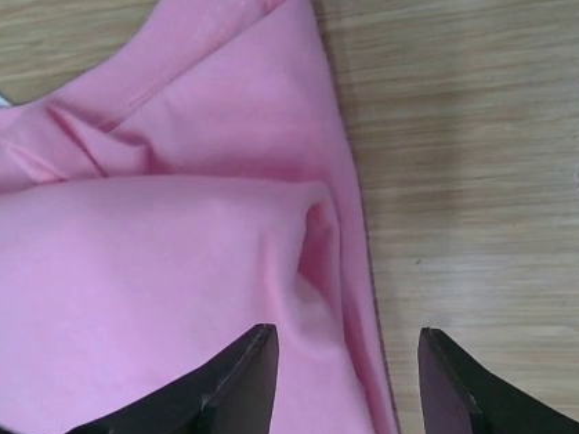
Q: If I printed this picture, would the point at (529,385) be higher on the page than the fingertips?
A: no
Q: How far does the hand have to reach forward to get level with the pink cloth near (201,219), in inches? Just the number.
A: 1.7
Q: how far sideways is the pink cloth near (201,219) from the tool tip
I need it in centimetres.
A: left: 4.7
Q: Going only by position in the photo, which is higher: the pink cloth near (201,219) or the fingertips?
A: the pink cloth near (201,219)
